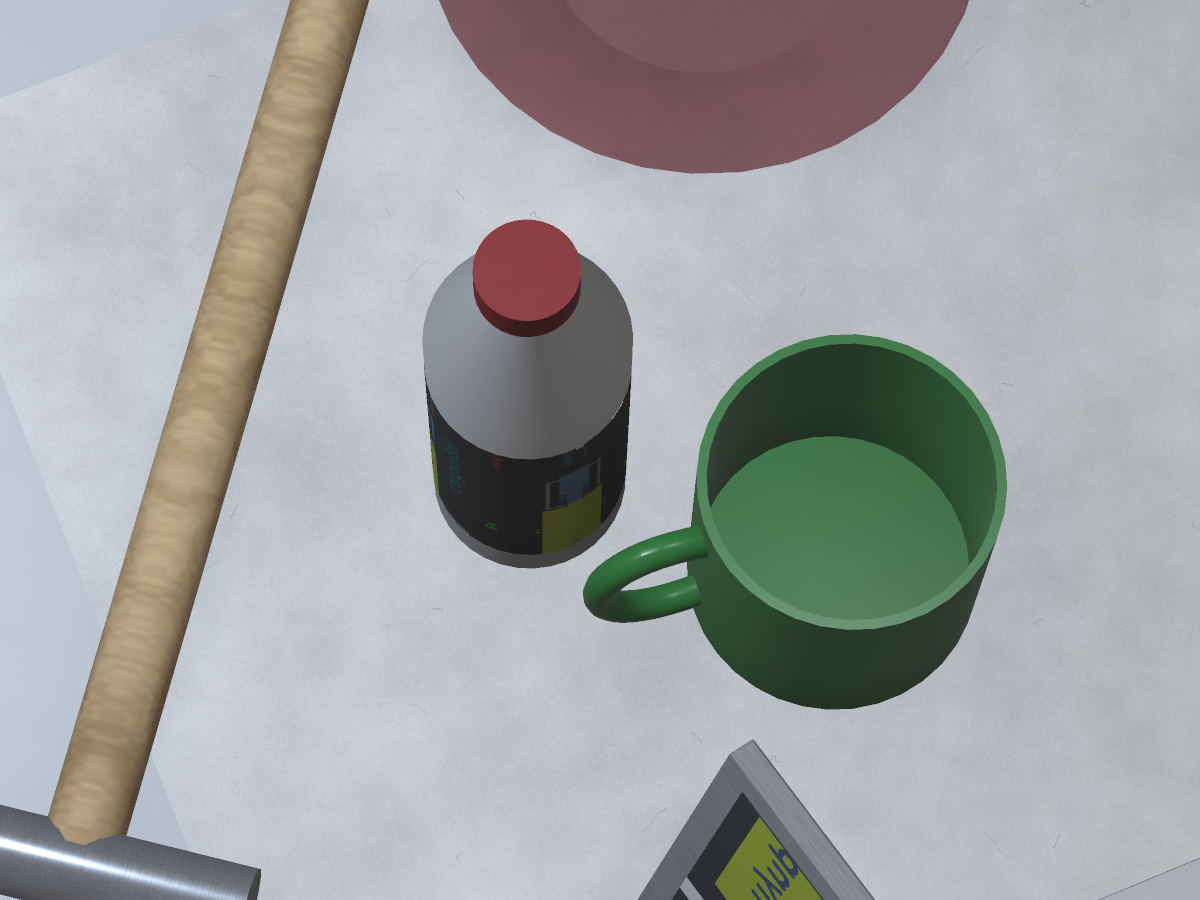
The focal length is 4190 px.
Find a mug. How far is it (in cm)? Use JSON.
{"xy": [830, 524], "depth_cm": 132.3}
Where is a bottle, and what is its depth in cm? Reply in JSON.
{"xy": [528, 397], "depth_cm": 118.8}
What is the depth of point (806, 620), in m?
1.223
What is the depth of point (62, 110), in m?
1.369
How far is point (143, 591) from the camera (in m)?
1.292
